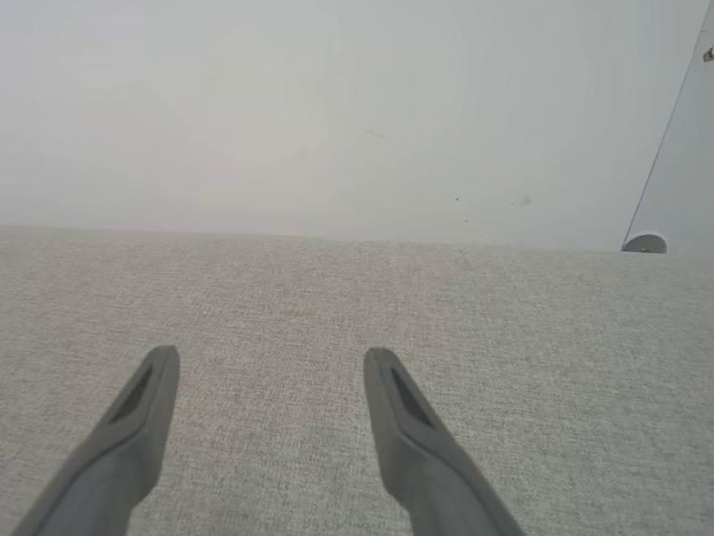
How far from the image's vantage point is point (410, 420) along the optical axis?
8.6cm

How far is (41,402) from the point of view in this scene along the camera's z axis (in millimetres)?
158

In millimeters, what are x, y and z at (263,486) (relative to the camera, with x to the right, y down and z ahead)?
(-28, 68, 138)

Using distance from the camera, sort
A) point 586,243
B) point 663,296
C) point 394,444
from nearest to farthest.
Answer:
1. point 394,444
2. point 663,296
3. point 586,243

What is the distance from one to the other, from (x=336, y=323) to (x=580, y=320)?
111 mm

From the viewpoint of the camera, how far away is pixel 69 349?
18.6cm

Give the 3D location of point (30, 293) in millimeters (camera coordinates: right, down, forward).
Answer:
(-178, 12, 229)

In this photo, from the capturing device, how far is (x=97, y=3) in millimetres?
423

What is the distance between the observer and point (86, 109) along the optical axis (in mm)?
471

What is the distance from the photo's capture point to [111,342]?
0.193 meters

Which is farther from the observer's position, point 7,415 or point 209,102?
point 209,102

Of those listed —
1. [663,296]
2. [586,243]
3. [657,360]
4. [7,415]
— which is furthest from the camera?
[586,243]

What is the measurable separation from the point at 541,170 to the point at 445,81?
126 millimetres

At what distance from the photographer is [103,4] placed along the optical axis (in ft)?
1.392

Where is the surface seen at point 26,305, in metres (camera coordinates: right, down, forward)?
(-0.171, 0.018, 0.216)

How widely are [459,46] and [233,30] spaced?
0.657 feet

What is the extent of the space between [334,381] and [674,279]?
0.686ft

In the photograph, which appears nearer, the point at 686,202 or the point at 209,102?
the point at 209,102

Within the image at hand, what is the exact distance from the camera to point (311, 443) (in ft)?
0.507

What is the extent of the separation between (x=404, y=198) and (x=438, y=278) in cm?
25.5

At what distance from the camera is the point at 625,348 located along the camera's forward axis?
0.217 meters

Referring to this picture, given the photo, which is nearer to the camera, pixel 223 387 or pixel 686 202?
pixel 223 387

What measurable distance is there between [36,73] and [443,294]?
0.480m
